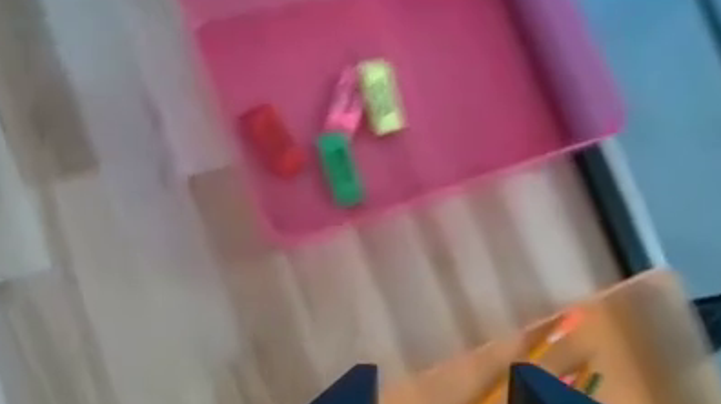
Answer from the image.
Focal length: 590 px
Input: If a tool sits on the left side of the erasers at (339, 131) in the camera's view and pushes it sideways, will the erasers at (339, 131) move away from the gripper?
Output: No
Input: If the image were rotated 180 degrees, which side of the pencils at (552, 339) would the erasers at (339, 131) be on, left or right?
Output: Right
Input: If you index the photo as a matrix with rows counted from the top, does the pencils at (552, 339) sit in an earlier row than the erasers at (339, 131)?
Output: No
